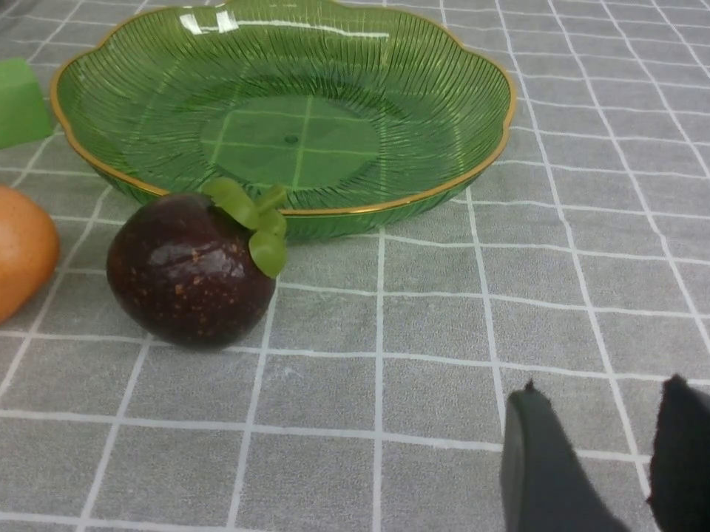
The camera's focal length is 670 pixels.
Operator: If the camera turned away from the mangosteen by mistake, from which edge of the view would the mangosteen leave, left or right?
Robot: left
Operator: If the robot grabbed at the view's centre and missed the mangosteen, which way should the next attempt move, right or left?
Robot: left
